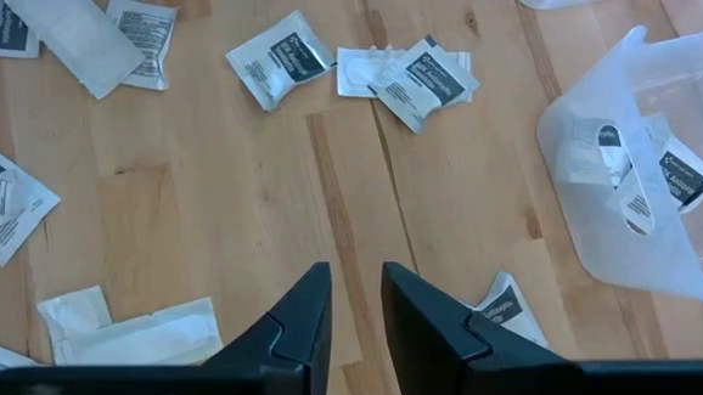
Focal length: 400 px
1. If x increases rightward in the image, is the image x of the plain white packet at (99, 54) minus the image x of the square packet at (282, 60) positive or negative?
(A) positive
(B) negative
B
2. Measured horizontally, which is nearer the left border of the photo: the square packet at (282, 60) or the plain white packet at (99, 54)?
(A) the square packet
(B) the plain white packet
B
